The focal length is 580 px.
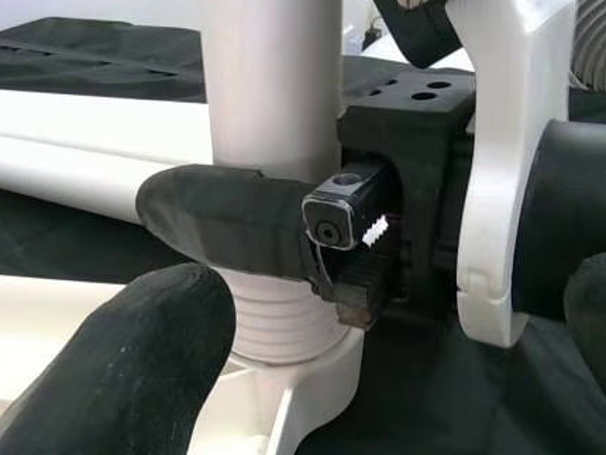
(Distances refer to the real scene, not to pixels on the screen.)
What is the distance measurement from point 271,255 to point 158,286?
0.199ft

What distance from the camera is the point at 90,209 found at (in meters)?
0.29

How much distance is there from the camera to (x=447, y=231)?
12.1cm

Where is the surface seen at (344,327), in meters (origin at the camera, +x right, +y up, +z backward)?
(0.014, -0.033, -0.187)

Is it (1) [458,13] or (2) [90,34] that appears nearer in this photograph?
(1) [458,13]

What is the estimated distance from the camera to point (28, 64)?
524 mm

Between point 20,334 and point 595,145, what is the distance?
201 millimetres

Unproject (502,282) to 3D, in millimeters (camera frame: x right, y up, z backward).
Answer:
(40, -11, -110)

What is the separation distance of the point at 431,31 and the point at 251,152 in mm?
61

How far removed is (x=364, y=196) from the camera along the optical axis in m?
0.12

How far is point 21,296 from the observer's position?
0.713 feet

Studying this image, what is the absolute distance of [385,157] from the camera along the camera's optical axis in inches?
4.95

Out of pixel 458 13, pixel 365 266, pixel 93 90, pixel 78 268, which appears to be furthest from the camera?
pixel 93 90

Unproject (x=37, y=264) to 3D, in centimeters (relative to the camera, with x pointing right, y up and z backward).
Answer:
(-12.3, -1.7, -27.6)

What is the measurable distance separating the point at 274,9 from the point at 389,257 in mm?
63

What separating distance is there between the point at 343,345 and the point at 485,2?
0.12 metres

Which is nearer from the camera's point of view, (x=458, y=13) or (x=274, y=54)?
(x=458, y=13)

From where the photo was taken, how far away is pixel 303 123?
14.6 centimetres

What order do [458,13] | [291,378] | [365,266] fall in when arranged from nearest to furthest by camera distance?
[458,13] < [365,266] < [291,378]

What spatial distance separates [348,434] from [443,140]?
0.12 meters

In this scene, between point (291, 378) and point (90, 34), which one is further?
point (90, 34)

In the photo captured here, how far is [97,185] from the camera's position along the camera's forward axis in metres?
0.29

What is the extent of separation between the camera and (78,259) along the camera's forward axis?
279 mm
